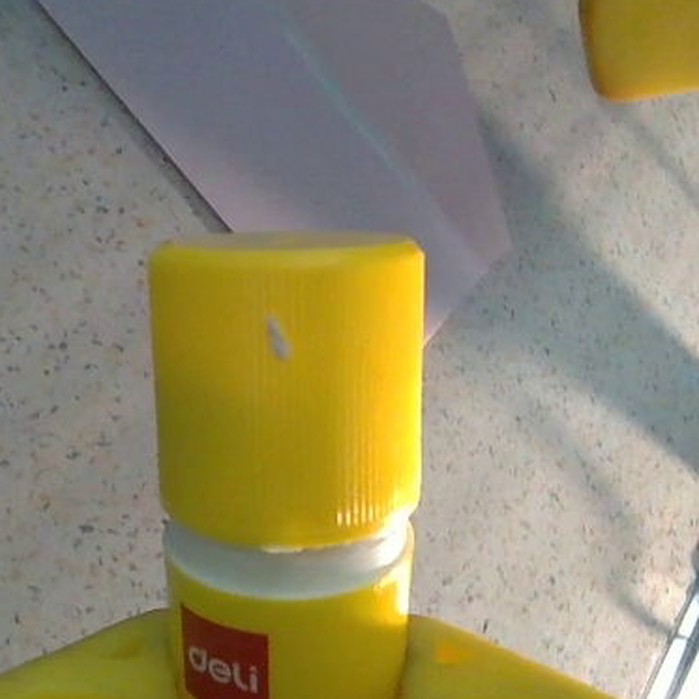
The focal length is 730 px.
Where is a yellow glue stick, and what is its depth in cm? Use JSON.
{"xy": [285, 332], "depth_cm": 5.6}
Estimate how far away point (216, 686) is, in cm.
6.7
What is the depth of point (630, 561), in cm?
38.0
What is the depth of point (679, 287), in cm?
45.4
